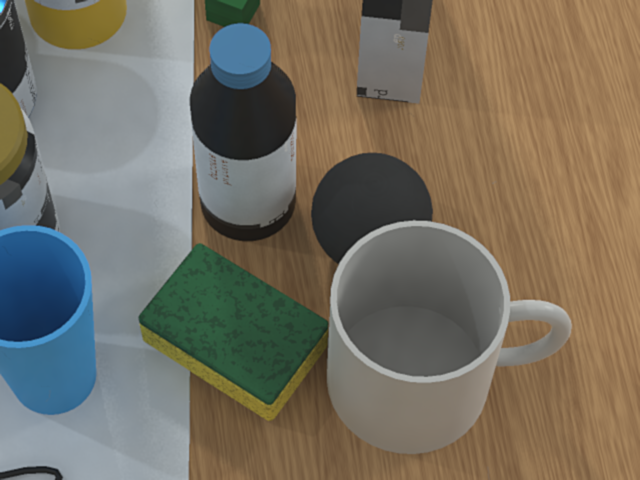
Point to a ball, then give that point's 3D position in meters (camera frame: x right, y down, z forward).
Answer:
(366, 200), at (0.025, -0.021, 0.823)

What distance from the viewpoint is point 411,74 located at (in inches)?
35.54

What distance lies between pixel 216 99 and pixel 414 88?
0.172 metres

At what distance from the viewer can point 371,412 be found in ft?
2.591

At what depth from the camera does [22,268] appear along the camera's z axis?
0.785 metres

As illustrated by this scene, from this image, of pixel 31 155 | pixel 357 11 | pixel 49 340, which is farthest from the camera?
pixel 357 11

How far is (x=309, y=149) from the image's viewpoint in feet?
2.996

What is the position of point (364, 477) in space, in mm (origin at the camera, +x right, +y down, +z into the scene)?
(23, 125, 819)

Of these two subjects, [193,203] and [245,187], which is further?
[193,203]

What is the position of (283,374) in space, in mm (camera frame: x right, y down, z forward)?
(-19, 70, 811)

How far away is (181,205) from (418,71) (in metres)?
0.157

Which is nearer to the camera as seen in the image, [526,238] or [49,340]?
[49,340]

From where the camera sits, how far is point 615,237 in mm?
889

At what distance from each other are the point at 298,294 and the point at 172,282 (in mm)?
75

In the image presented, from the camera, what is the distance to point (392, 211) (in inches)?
32.42

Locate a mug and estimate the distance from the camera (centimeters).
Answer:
(423,329), 85.5 centimeters

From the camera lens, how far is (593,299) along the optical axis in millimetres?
870

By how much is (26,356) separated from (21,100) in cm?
20.6

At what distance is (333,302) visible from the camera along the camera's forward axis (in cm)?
75.9
